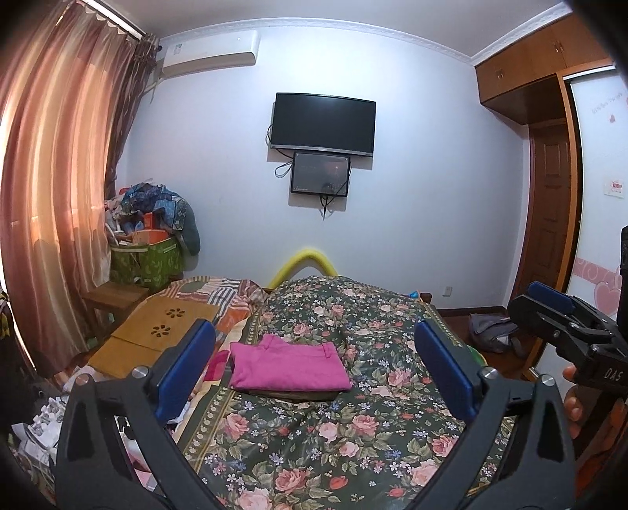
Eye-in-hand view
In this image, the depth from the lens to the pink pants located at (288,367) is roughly 50 cm.
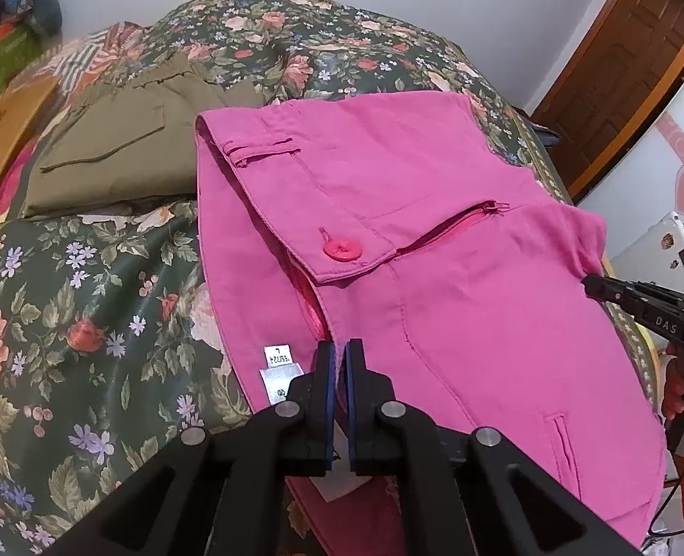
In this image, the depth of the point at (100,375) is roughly 13 cm.
